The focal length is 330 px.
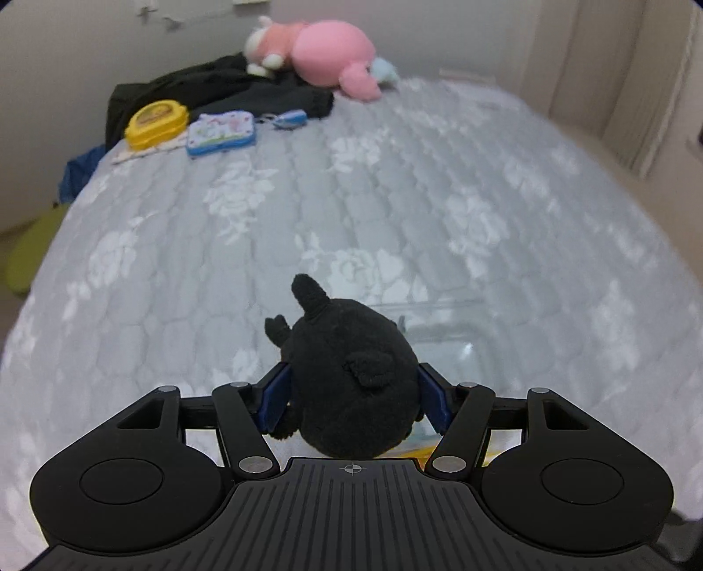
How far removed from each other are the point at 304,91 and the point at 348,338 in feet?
2.519

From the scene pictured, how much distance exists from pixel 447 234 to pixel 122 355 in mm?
484

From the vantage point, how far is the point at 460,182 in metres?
0.586

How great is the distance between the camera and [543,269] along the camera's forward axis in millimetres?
459

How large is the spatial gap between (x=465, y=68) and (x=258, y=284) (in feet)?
4.265

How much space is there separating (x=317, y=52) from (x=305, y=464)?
1000 millimetres

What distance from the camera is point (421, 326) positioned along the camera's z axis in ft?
1.261

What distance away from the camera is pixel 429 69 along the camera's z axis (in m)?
1.093

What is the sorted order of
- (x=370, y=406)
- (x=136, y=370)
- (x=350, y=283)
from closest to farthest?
1. (x=370, y=406)
2. (x=136, y=370)
3. (x=350, y=283)

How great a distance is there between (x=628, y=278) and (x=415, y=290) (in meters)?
0.446

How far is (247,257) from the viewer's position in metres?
0.432

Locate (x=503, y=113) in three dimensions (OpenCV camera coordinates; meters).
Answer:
(0.509, -0.590, 0.903)

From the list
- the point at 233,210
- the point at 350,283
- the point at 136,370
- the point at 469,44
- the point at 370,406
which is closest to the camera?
the point at 370,406

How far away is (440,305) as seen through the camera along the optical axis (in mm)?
405

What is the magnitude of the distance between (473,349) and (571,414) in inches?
12.03

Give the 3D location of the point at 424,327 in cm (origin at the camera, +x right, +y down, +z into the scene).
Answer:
(8.6, 4.5, 38.4)

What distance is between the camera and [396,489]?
0.054 metres

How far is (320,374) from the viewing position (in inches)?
5.14

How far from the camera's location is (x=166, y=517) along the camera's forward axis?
0.132 feet

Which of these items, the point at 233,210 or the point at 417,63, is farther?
the point at 417,63

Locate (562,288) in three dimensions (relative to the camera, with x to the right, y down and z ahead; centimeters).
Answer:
(32.8, -0.2, 43.8)

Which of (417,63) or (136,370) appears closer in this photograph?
(136,370)

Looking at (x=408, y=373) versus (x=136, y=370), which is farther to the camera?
(x=136, y=370)
